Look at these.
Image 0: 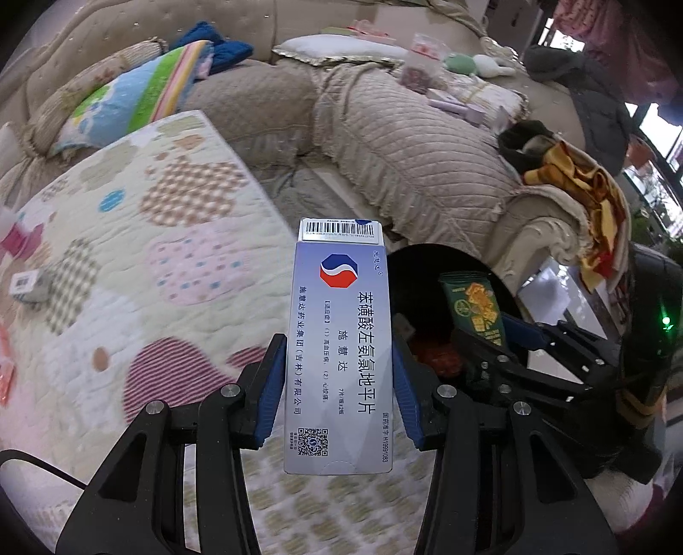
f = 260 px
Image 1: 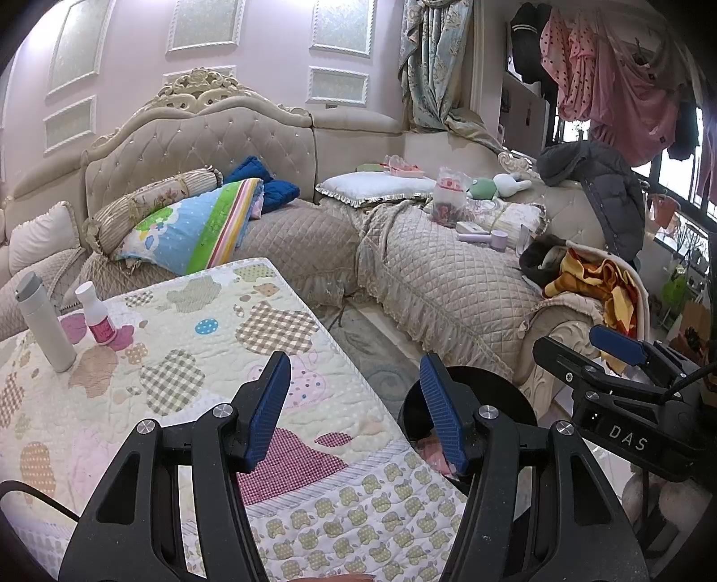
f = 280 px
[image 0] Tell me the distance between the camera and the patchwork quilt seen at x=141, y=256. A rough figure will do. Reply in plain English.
The camera's distance to the patchwork quilt seen at x=141, y=256 comes out to 198 millimetres.
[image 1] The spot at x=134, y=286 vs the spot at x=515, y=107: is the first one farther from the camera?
No.
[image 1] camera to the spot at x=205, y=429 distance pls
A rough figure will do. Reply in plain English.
The distance between the lens and the spot at x=205, y=429 is 68 millimetres.
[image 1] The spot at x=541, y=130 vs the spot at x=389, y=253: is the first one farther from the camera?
Yes.
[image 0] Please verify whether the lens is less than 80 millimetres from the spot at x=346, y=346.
No.
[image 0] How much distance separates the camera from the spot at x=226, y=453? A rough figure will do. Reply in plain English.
The spot at x=226, y=453 is at a depth of 52 millimetres.
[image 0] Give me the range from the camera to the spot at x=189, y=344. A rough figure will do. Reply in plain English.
The distance between the lens and the spot at x=189, y=344 is 169 millimetres.
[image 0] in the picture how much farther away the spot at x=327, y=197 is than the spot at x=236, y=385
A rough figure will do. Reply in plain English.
The front-to-back separation from the spot at x=236, y=385 back to the spot at x=327, y=197 is 906 millimetres.
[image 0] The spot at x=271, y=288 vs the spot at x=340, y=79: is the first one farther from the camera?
No.
